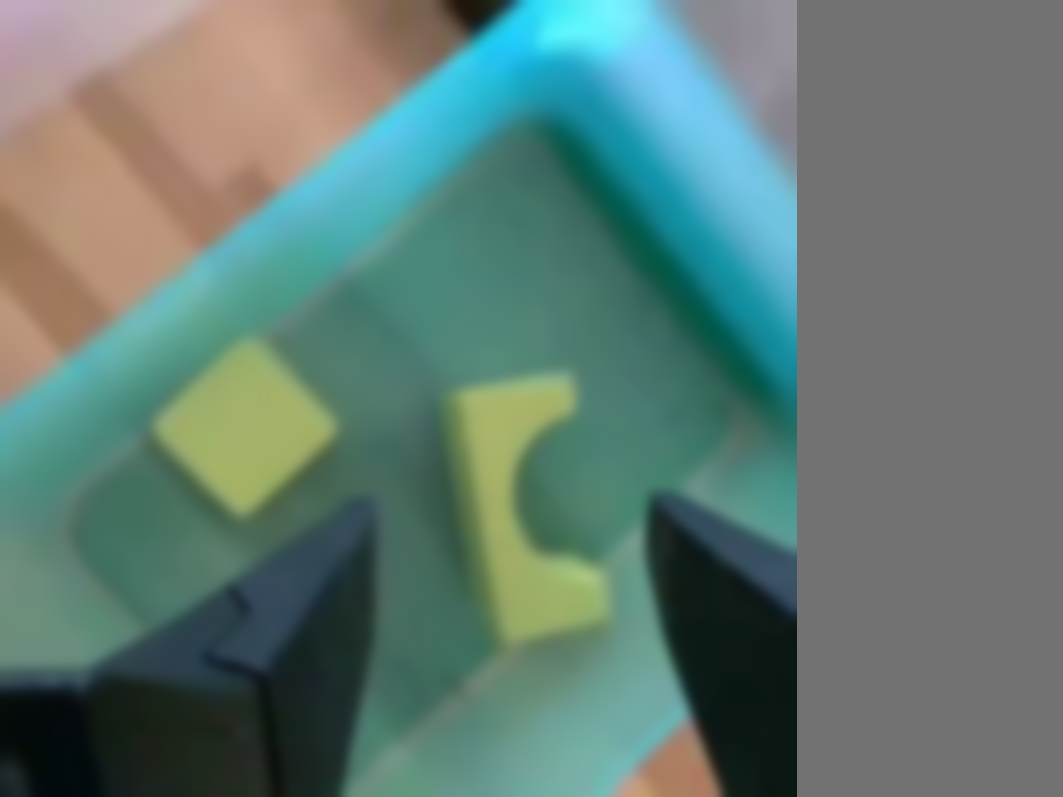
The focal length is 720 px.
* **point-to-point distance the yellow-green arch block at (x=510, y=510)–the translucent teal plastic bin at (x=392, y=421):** 4.6 centimeters.
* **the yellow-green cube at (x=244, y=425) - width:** 3.2 centimeters.
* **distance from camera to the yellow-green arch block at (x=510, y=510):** 17.3 centimeters.
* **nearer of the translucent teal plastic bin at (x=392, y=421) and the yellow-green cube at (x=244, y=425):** The yellow-green cube.
